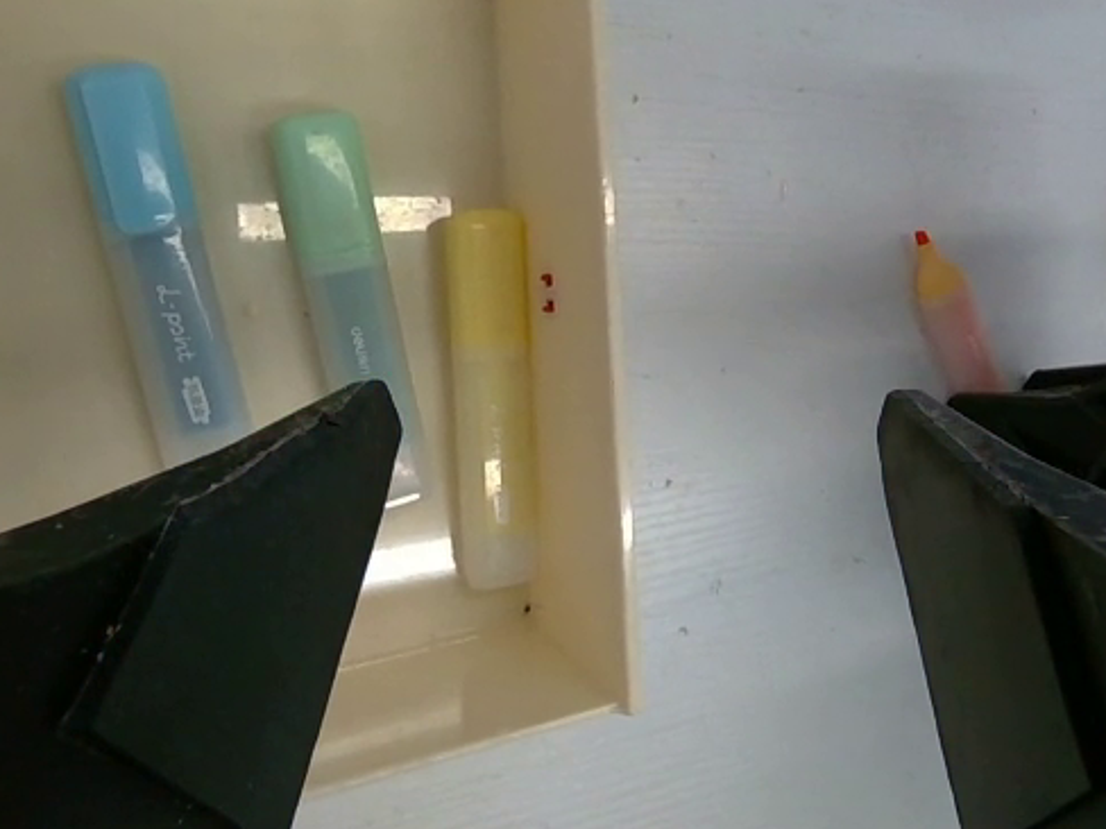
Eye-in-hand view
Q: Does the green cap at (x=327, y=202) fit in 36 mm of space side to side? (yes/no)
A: Yes.
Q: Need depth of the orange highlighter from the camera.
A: 382 mm.
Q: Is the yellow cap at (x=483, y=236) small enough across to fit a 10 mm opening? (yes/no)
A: No.
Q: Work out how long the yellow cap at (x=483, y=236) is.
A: 41 mm.
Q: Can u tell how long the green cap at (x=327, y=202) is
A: 45 mm.
